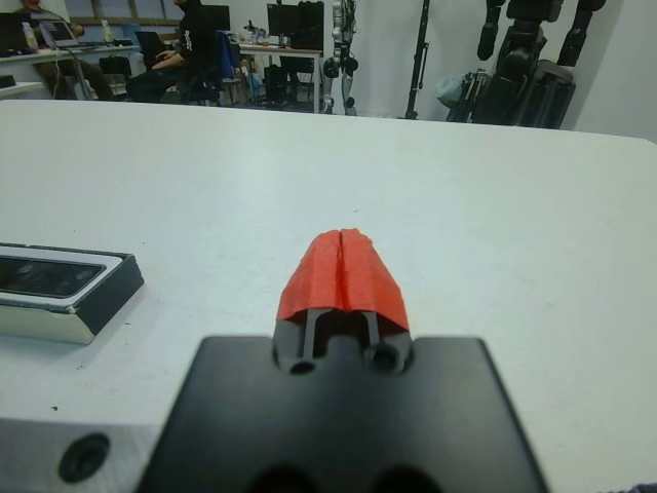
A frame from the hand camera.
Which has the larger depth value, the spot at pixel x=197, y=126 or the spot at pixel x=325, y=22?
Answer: The spot at pixel x=325, y=22
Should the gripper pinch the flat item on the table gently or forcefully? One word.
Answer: Gently
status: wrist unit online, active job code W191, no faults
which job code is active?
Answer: Job code W191
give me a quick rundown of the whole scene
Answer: A gripper with red-covered fingertips, closed together, points out over a mostly empty white table. Behind the table is a lab or office area with people sitting at desks, monitors and some robot hardware along the wall.
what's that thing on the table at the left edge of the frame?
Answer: It's a flat rectangular box with dark edges and a picture of a phone-like device on top.
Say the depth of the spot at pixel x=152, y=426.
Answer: 11.3 centimetres
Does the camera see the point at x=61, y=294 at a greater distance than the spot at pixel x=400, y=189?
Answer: No
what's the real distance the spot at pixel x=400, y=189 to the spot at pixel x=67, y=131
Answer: 48.7 centimetres
